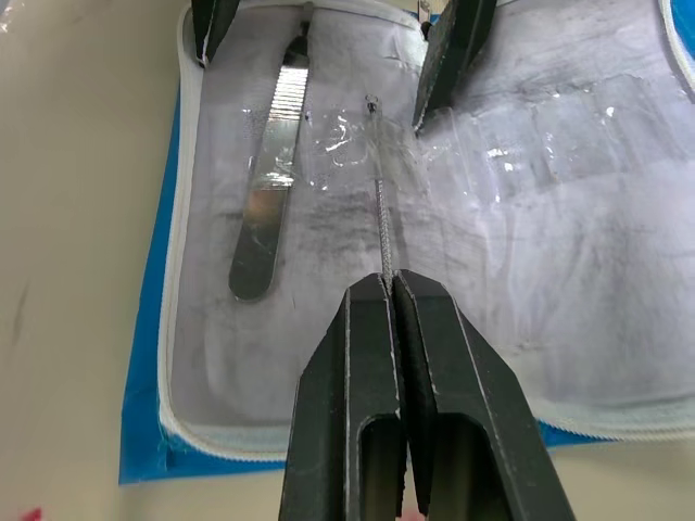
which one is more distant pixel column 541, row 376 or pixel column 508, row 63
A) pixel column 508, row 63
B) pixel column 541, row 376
A) pixel column 508, row 63
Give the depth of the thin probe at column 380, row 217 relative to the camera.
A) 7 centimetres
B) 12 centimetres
B) 12 centimetres
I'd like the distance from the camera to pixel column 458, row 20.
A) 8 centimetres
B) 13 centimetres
B) 13 centimetres
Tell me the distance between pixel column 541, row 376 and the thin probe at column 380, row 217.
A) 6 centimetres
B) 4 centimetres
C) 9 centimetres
A) 6 centimetres
